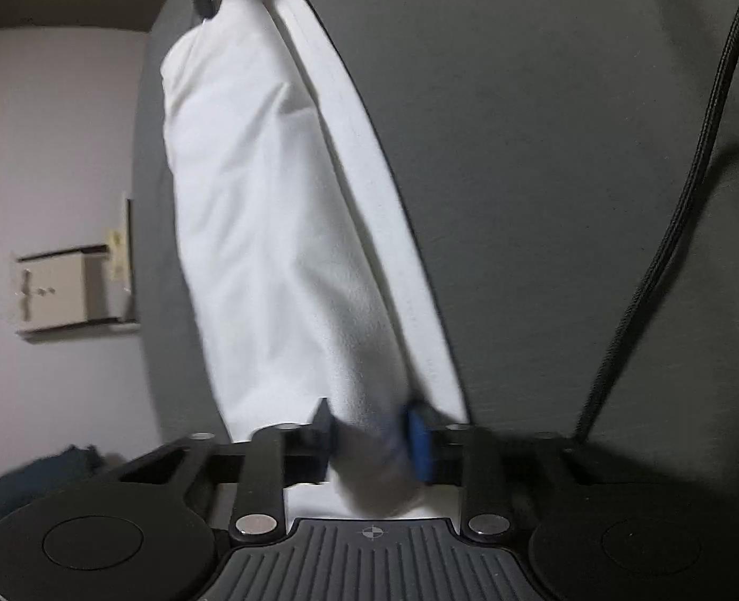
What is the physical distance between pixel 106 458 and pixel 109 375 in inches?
13.52

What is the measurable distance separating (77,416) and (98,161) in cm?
119.9

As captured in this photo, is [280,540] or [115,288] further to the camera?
[115,288]

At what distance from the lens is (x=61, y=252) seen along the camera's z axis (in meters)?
1.32

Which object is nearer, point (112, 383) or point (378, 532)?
point (378, 532)

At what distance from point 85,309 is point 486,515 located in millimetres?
1704

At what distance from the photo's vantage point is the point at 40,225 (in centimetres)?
131.1

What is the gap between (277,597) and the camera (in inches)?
1.84

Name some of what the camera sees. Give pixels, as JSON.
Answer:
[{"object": "white garment", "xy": [266, 211]}, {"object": "black cable", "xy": [692, 185]}, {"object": "grey bed", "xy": [532, 158]}]

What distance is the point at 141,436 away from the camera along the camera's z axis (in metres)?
1.39

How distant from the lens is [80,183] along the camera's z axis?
147.4cm

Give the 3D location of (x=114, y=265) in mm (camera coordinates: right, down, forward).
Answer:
(-993, -147, 1338)

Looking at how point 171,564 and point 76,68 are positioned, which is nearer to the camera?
point 171,564

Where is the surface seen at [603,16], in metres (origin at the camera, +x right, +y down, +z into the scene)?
(0.077, -0.095, 0.090)

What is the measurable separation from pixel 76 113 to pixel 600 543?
2.36 m

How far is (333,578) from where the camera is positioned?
52mm

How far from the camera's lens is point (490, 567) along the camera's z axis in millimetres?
52

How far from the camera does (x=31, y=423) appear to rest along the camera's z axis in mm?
1098
